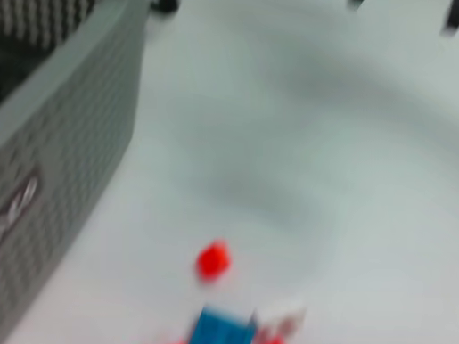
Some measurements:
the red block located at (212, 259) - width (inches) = 1.0
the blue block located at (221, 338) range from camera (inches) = 11.7
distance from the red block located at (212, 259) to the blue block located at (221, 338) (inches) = 1.8
